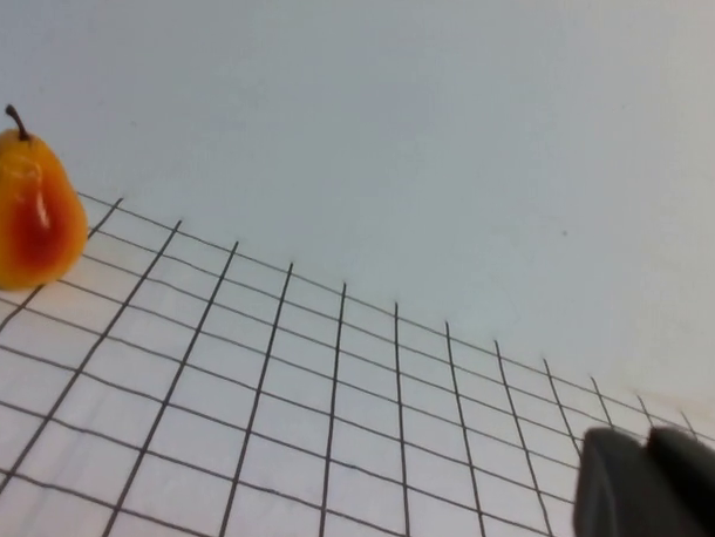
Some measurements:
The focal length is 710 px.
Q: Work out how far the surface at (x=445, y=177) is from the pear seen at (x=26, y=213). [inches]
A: about 12.5 inches
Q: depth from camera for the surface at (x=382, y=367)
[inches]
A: about 20.9 inches
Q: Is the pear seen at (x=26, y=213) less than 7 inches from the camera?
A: no
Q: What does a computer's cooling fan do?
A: It moves air through the computer to carry heat away from its parts.
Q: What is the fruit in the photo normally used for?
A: Eating
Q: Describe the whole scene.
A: A white surface marked with a grid of dark lines slopes across the view, with a plain pale background behind it. A yellow-orange and red pear with a dark stem is at the left edge, partly cut off. A blurry dark shape, likely part of the gripper, shows in the lower right corner.
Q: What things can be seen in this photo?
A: There is a pear, a white surface with a grid of dark lines, a plain pale background, and part of a dark gripper.
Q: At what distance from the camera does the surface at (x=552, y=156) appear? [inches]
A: about 22.5 inches
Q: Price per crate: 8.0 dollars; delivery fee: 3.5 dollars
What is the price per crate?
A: The price per crate is 8.0 dollars.
